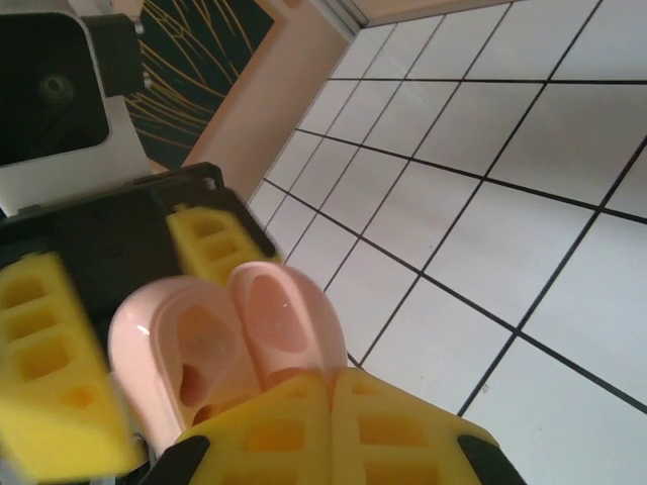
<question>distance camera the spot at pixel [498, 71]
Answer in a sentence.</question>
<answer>Its depth is about 0.393 m.</answer>
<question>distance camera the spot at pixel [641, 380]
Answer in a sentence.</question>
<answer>Its depth is about 0.214 m.</answer>
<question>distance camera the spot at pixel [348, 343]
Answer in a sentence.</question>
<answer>Its depth is about 0.379 m.</answer>
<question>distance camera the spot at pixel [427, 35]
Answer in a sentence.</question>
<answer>Its depth is about 0.515 m.</answer>
